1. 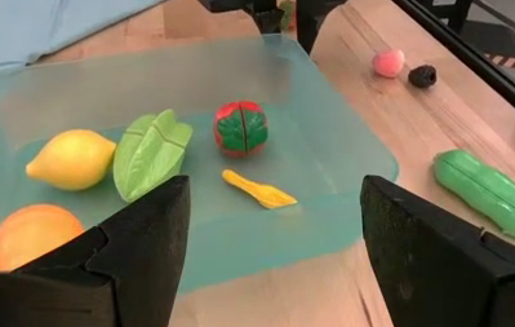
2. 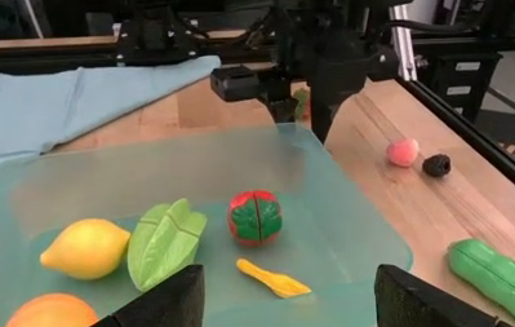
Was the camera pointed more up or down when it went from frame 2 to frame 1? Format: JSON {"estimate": "down"}
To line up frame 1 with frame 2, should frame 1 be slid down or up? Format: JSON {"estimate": "down"}
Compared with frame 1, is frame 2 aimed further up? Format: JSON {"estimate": "yes"}
